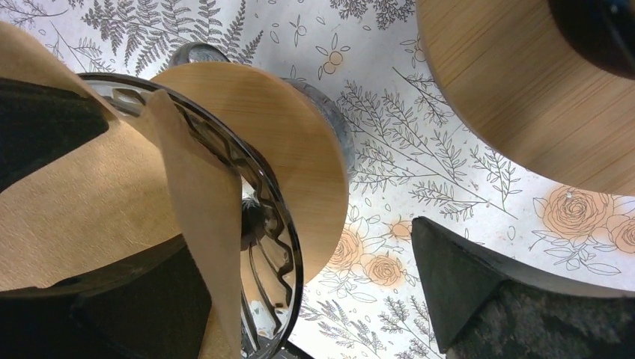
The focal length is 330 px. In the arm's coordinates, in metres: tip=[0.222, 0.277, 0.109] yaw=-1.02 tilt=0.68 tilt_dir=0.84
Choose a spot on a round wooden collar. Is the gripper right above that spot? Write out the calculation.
Round wooden collar: pixel (267, 112)
Where the gripper would land: (318, 222)
Error right in the picture ≈ -0.021 m
Error up in the picture ≈ 0.050 m
Picture right, in the arm's axes = (cos(yaw), sin(yaw)) = (cos(-1.02), sin(-1.02)) = (0.523, -0.852)
Picture up, in the arm's axes = (-sin(yaw), cos(yaw)) = (0.852, 0.523)
Move = error right × picture right + error up × picture up = -0.021 × (0.523, -0.852) + 0.050 × (0.852, 0.523) = (0.032, 0.044) m
New position = tip + move = (0.222, 0.277) + (0.032, 0.044) = (0.254, 0.321) m
Distance to move = √(0.032² + 0.044²) = 0.054 m
Lined up (within 0.02 m)? 0.054 ≥ 0.02, so no
